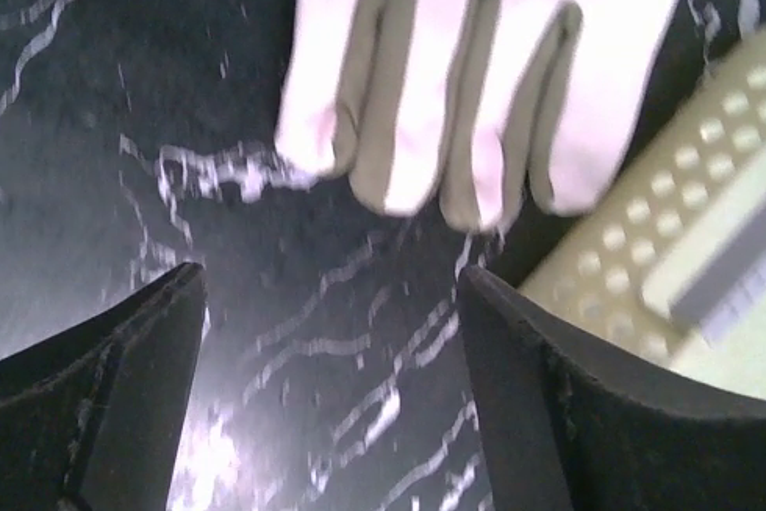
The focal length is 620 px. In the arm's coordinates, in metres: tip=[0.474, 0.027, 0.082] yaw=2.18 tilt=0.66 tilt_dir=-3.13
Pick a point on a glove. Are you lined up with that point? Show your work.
Glove: at (447, 71)
Going straight down, the gripper lands at: (252, 193)
Error right in the image ≈ 0.065 m
Error up in the image ≈ 0.040 m
Image right, in the arm's axes = (cos(yaw), sin(yaw)) = (cos(2.18), sin(2.18)) = (-0.572, 0.820)
Image up, in the arm's axes = (-sin(yaw), cos(yaw)) = (-0.820, -0.572)
Move = error right × image right + error up × image up = 0.065 × (-0.572, 0.820) + 0.040 × (-0.820, -0.572) = (-0.070, 0.030) m
Goal = tip + move = (0.474, 0.027) + (-0.070, 0.030) = (0.404, 0.057) m
Length of the move = √((-0.070)² + 0.030²) = 0.076 m
Lined up (within 0.02 m)? 0.076 ≥ 0.02, so no
